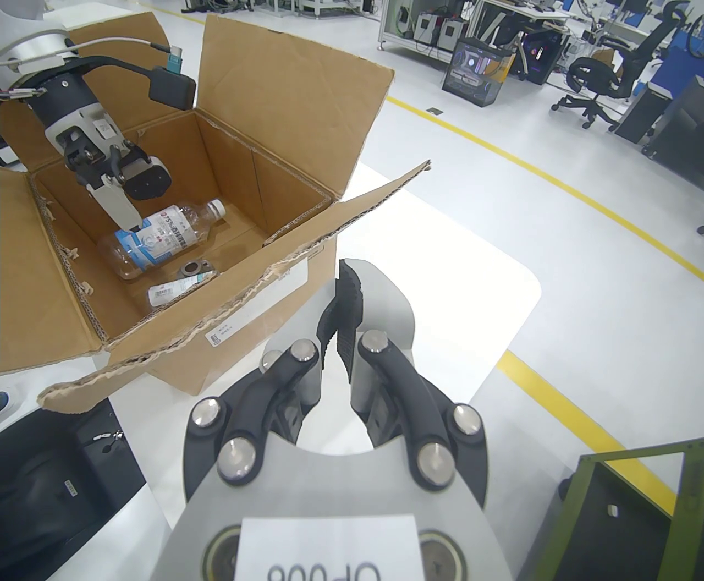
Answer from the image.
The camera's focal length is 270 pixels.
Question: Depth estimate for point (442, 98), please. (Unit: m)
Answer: 2.432 meters

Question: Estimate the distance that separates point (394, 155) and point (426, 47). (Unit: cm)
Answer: 199.3 centimeters

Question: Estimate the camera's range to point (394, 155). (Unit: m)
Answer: 1.811 meters

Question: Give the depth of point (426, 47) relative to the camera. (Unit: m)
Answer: 2.703 meters

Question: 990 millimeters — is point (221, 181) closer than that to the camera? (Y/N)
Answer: Y

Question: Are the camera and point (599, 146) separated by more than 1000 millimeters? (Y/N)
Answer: Y

